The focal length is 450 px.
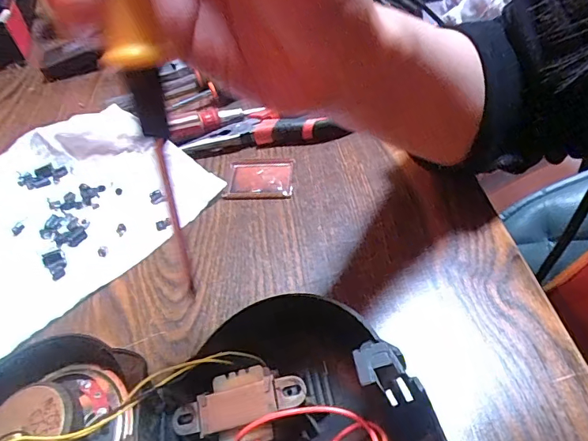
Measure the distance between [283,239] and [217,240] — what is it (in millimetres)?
45

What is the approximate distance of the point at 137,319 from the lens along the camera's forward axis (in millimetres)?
267

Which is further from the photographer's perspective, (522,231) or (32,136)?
(522,231)

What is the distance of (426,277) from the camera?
0.879 ft

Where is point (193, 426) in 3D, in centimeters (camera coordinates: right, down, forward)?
(-4.3, 8.7, 19.0)

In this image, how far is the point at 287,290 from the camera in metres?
0.27

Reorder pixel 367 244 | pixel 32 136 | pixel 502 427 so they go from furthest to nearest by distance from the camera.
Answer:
pixel 32 136, pixel 367 244, pixel 502 427

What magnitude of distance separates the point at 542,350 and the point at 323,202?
0.16m

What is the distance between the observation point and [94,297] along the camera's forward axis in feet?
0.92

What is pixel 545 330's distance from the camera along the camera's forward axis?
23.5 centimetres

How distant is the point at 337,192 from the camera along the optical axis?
0.32 m

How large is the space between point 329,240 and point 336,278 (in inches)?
1.18

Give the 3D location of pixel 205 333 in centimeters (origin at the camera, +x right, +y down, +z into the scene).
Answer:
(-5.1, 6.5, 25.8)

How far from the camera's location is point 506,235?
0.916 feet

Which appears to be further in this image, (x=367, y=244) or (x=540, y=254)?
(x=540, y=254)

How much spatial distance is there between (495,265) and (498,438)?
0.321 ft

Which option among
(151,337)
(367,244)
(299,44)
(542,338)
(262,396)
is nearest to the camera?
(299,44)

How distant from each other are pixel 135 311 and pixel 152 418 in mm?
96

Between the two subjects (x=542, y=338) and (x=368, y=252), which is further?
(x=368, y=252)

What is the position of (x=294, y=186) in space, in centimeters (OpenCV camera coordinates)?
(0.0, -2.5, 32.4)

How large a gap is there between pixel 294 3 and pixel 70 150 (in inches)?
11.54

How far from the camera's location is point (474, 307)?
0.818ft

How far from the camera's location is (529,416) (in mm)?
210
